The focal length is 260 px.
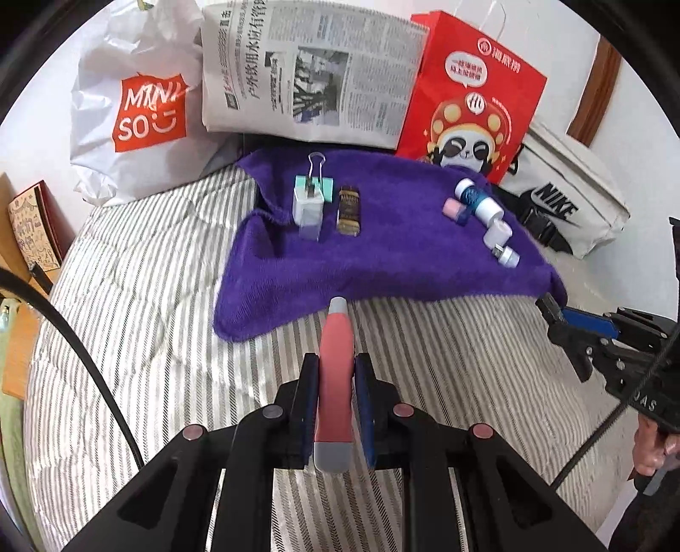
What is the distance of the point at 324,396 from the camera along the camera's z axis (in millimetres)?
108

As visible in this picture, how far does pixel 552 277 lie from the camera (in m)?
0.231

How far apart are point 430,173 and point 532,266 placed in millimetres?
191

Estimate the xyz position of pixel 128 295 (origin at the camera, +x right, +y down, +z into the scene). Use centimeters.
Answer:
(-17.7, 0.1, 17.3)

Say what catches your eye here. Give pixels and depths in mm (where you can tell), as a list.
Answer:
- newspaper [306,76]: 218 mm
- purple towel [404,259]
- white Miniso bag [140,119]
- white Nike bag [560,204]
- green binder clip [324,187]
- striped bedcover [127,319]: 160 mm

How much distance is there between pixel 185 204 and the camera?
0.819ft

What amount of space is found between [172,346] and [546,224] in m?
0.530

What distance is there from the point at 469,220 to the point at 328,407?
313 mm

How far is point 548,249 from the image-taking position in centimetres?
34.3

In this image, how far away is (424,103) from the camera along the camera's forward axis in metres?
0.265

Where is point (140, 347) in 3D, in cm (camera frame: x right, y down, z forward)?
(-14.3, 3.9, 15.0)

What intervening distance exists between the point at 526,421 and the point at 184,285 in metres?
0.311

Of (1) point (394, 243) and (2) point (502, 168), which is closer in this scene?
(1) point (394, 243)

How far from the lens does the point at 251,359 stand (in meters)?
0.165

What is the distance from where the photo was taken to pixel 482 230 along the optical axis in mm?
304

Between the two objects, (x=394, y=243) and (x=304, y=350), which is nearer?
(x=304, y=350)

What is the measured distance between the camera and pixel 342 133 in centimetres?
27.6

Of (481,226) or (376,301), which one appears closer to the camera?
(376,301)
